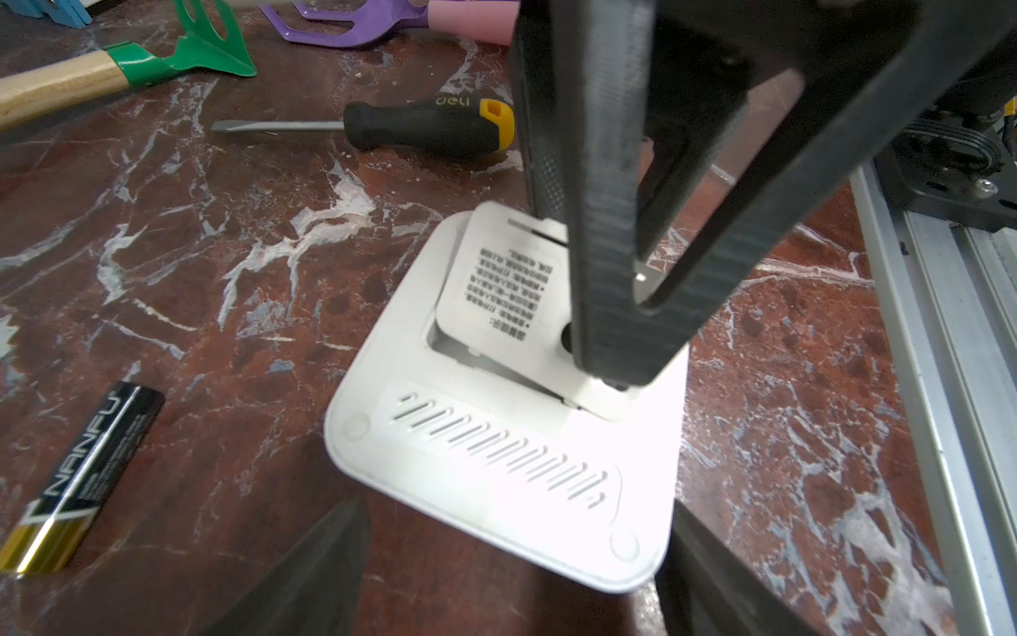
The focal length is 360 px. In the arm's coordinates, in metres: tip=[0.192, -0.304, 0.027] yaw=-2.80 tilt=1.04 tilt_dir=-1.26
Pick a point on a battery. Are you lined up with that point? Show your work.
Battery: at (83, 478)
Going straight down, the gripper lands at: (507, 517)
Offset right in the picture: about -0.122 m
Offset up in the picture: about 0.010 m
Picture right, in the arm's axes = (cos(yaw), sin(yaw)) = (cos(-2.80), sin(-2.80)) = (-0.942, -0.335)
Picture up, in the arm's axes = (-sin(yaw), cos(yaw)) = (0.335, -0.942)
Move = offset right * picture right + offset up * picture up = -0.122 * (-0.942, -0.335) + 0.010 * (0.335, -0.942) = (0.118, 0.031) m
Goal = tip + move = (0.192, -0.304) + (0.118, 0.031) = (0.310, -0.273) m
Length of the move = sqrt(0.118^2 + 0.031^2) = 0.122 m
Lined up (within 0.02 m)? 0.122 >= 0.02, so no
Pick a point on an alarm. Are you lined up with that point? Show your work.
Alarm: at (496, 467)
Going straight down, the gripper lands at: (507, 517)
Offset right in the picture: about -0.004 m
Offset up in the picture: about 0.008 m
Picture right, in the arm's axes = (cos(yaw), sin(yaw)) = (cos(-2.80), sin(-2.80)) = (-0.942, -0.335)
Picture up, in the arm's axes = (-sin(yaw), cos(yaw)) = (0.335, -0.942)
Move = offset right * picture right + offset up * picture up = -0.004 * (-0.942, -0.335) + 0.008 * (0.335, -0.942) = (0.006, -0.006) m
Goal = tip + move = (0.192, -0.304) + (0.006, -0.006) = (0.198, -0.310) m
Length of the move = sqrt(0.006^2 + (-0.006)^2) = 0.008 m
Lined up (within 0.02 m)? 0.008 < 0.02, so yes
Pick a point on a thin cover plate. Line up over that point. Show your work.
Thin cover plate: at (496, 298)
Going straight down, the gripper lands at: (507, 517)
Offset right in the picture: about -0.003 m
Offset up in the picture: about 0.047 m
Picture right, in the arm's axes = (cos(yaw), sin(yaw)) = (cos(-2.80), sin(-2.80)) = (-0.942, -0.335)
Picture up, in the arm's axes = (-sin(yaw), cos(yaw)) = (0.335, -0.942)
Move = offset right * picture right + offset up * picture up = -0.003 * (-0.942, -0.335) + 0.047 * (0.335, -0.942) = (0.019, -0.043) m
Goal = tip + move = (0.192, -0.304) + (0.019, -0.043) = (0.211, -0.347) m
Length of the move = sqrt(0.019^2 + (-0.043)^2) = 0.047 m
Lined up to begin with (within 0.02 m)? 0.047 >= 0.02, so no
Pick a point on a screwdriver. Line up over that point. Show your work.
Screwdriver: at (430, 125)
Going straight down, the gripper lands at: (507, 517)
Offset right in the picture: about -0.038 m
Offset up in the picture: about 0.163 m
Picture right, in the arm's axes = (cos(yaw), sin(yaw)) = (cos(-2.80), sin(-2.80)) = (-0.942, -0.335)
Picture up, in the arm's axes = (-sin(yaw), cos(yaw)) = (0.335, -0.942)
Move = offset right * picture right + offset up * picture up = -0.038 * (-0.942, -0.335) + 0.163 * (0.335, -0.942) = (0.090, -0.141) m
Goal = tip + move = (0.192, -0.304) + (0.090, -0.141) = (0.282, -0.445) m
Length of the move = sqrt(0.090^2 + (-0.141)^2) = 0.167 m
Lined up to begin with (within 0.02 m)? 0.167 >= 0.02, so no
